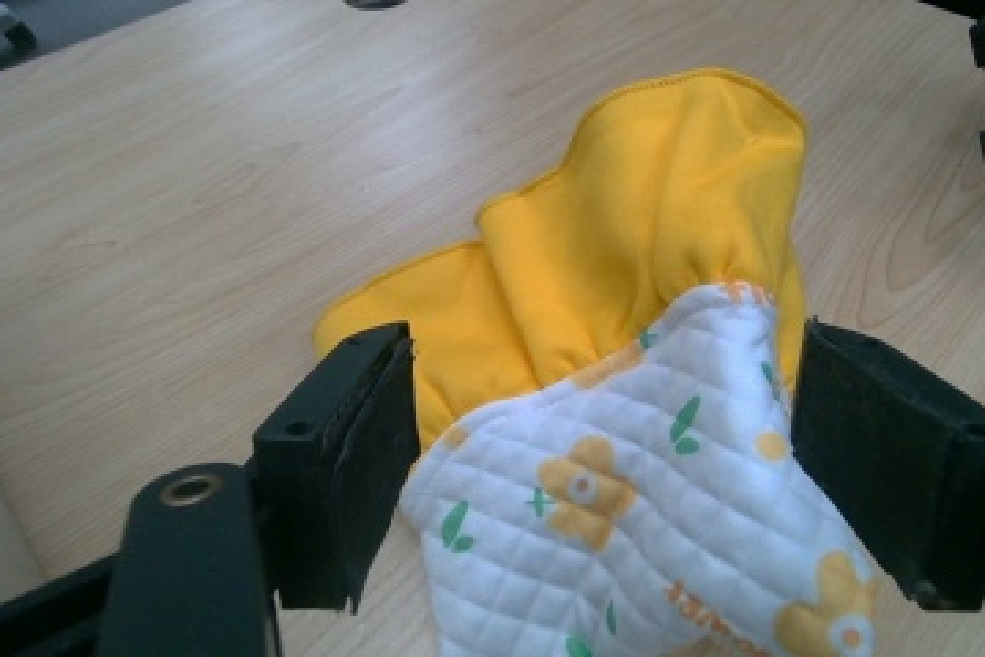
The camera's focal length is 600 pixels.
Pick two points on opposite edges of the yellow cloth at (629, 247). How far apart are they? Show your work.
Real size ≈ 14.8 cm
Edge pixels: (349, 294), (789, 221)
Apparent size = √((789 - 349)² + (294 - 221)²) = 446 px
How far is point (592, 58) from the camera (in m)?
0.363
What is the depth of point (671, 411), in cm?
15.1
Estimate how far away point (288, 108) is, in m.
0.331
